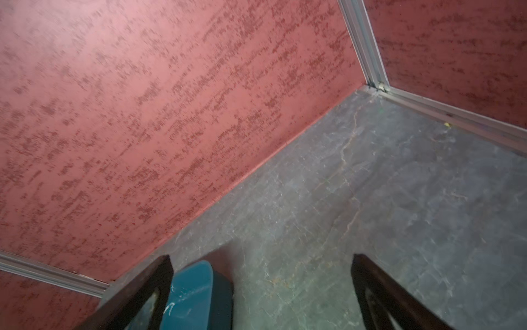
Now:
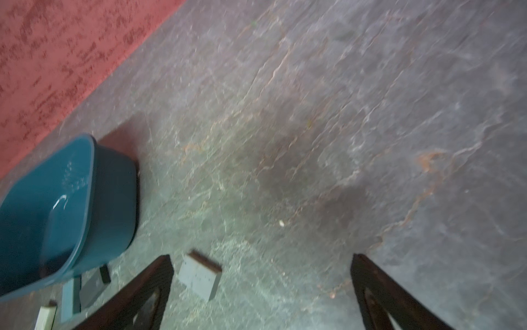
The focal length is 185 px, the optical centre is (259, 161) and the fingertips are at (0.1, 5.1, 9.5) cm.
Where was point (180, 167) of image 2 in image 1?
[269, 300]
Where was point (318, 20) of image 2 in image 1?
[381, 187]
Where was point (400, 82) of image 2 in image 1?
[477, 260]
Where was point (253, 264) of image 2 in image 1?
out of view
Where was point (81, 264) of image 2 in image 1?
out of view
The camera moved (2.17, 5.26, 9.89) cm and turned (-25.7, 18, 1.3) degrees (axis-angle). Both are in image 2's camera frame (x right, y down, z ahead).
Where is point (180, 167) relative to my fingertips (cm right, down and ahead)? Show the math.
Match in image 1: (269, 300)
Lens distortion: small
Without the rotation = (269, 300) rotated by (25.7, -18, -1.3) degrees = (214, 200)
Parallax in x = 214 - 180 = 34 px
Pixels from centre = 214 - 259 = -45 px
Depth = (focal length * move right - pixels from centre * move ahead) / parallax = (185 * 2.17 - (-45) * 9.89) / 34 = (401.45 - (-445.05)) / 34 = 846.5 / 34 = 24.9 cm
Right of the camera: about -10.7 cm
Down from the camera: about 0.6 cm
Offset = (right, down, depth) - fingertips = (-10.7, 0.6, 24.9) - (0.1, 5.1, 9.5) = (-10.8, -4.5, 15.4) cm
Would closing now pinch that exact spot? no
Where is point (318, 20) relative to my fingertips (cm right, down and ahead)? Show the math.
Match in image 1: (381, 187)
Lens distortion: small, but non-square pixels can throw off triangulation
Estimated depth: about 22.4 cm
Right of the camera: about 7.1 cm
Down from the camera: about -15.9 cm
Offset = (right, down, depth) - fingertips = (7.1, -15.9, 22.4) - (0.1, 5.1, 9.5) = (7.0, -21.0, 12.9) cm
Would closing now pinch that exact spot? no
